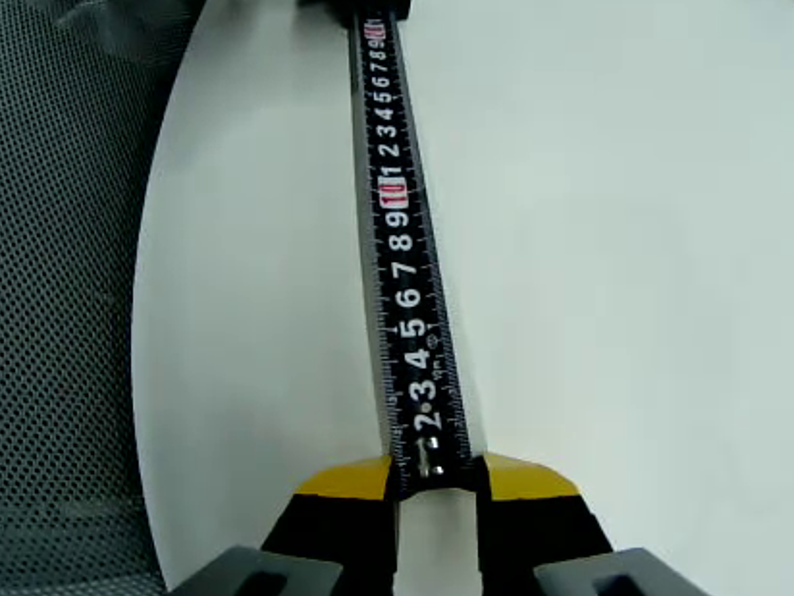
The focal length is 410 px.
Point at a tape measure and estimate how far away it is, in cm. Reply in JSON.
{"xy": [430, 442], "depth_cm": 11.5}
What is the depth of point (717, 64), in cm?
18.5
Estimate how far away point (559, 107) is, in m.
0.17
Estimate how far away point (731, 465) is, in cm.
11.6
